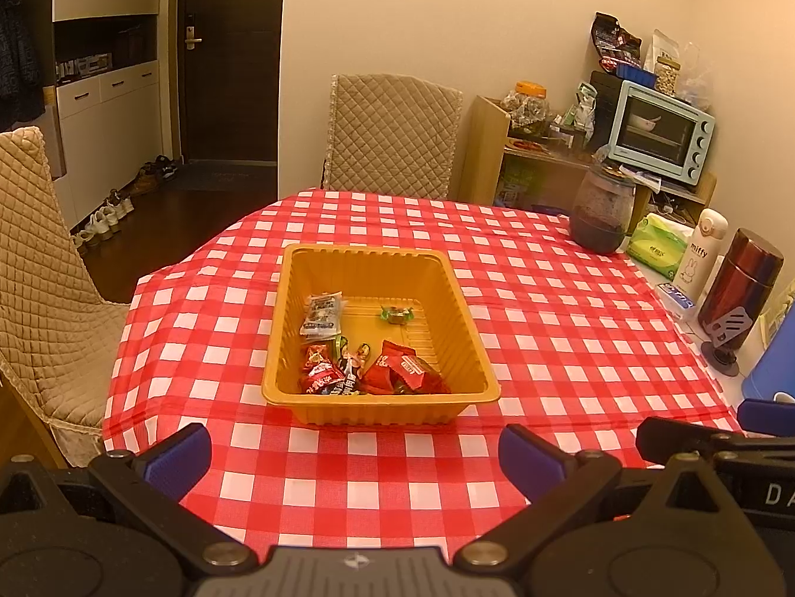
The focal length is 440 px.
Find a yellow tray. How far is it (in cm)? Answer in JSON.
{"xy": [375, 277], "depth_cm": 59.3}
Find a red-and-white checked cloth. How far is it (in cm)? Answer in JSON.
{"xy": [589, 355], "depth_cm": 54.5}
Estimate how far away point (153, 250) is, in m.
2.158
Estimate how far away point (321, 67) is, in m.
1.448
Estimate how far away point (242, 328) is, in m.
0.533
